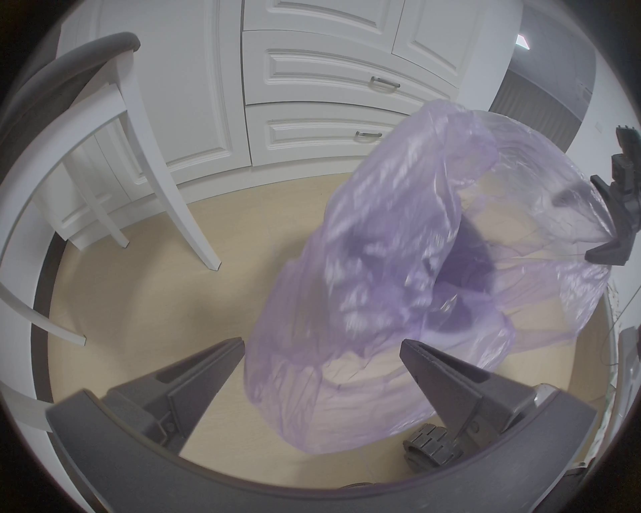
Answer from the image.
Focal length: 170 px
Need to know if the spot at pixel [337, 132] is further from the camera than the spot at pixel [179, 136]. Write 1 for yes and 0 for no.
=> 1
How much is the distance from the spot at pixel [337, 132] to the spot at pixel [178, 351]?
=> 28.2 inches
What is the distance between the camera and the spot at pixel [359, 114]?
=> 17.3 inches
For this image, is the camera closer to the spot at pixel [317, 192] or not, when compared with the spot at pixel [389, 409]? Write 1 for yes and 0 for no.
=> 0
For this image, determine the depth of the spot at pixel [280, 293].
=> 14.0 inches
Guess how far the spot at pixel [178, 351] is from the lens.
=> 10.3 inches
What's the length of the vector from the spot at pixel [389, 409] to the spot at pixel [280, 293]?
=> 12.7 inches
